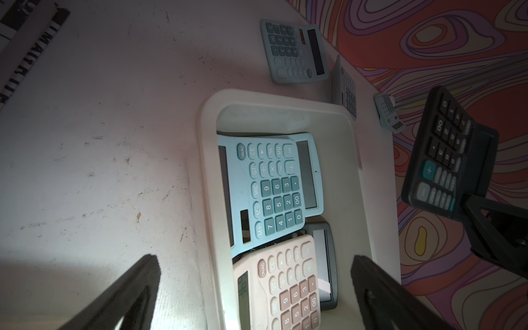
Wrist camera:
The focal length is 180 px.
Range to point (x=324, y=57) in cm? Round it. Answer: About 42cm
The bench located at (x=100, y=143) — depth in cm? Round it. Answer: About 20cm
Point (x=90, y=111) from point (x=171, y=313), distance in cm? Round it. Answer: About 24cm
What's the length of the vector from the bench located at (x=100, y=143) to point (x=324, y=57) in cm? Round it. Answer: About 44cm
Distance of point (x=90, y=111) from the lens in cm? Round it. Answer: About 20cm
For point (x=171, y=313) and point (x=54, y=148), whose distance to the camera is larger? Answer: Point (x=171, y=313)
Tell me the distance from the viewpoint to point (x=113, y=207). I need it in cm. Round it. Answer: About 20cm
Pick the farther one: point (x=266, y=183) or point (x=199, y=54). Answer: Point (x=199, y=54)
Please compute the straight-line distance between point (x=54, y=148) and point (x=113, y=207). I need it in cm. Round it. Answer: About 7cm
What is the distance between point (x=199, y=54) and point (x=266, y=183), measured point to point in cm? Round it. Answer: About 21cm
